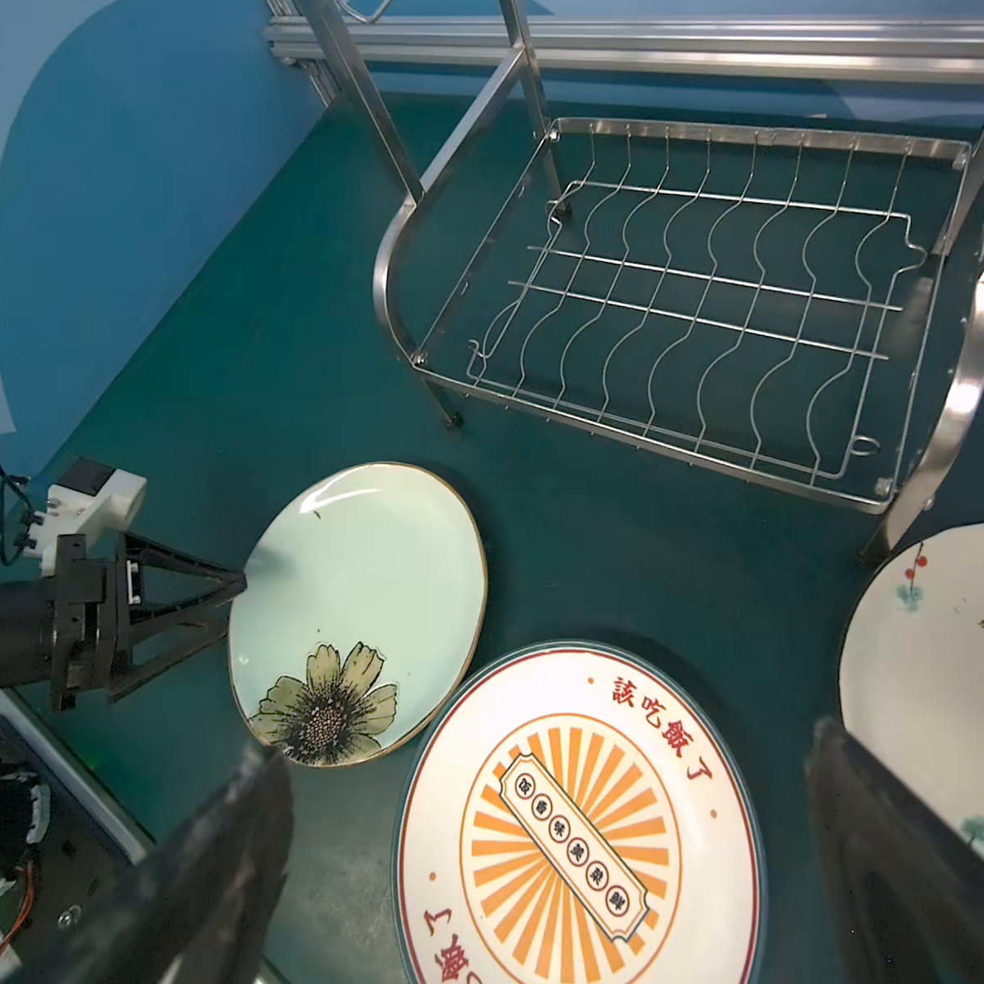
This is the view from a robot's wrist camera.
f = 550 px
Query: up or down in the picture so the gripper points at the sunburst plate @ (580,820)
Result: Down.
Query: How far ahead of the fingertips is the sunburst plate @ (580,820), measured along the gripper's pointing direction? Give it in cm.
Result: 13.5 cm.
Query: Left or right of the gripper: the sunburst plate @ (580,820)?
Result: Right.
